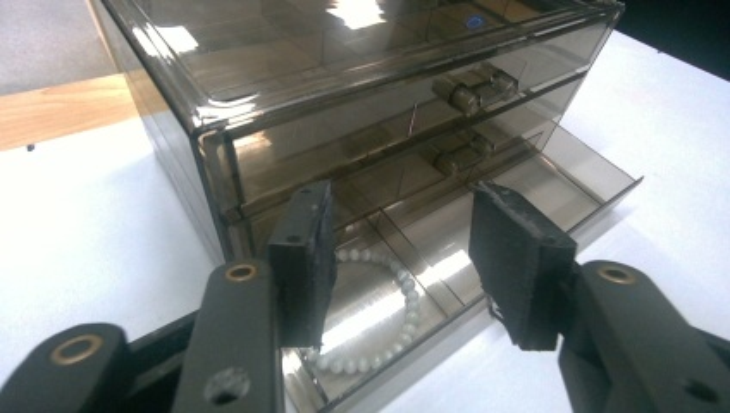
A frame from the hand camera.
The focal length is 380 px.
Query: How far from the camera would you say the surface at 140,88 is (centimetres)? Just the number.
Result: 15.2
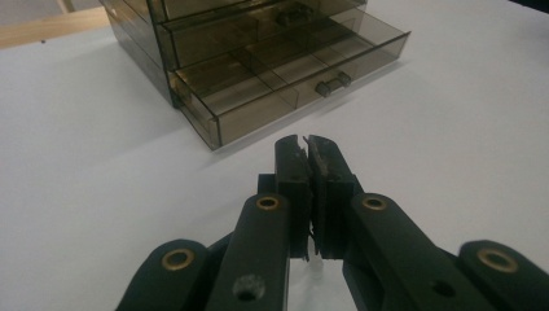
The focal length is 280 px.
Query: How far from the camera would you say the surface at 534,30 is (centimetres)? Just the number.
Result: 38.5
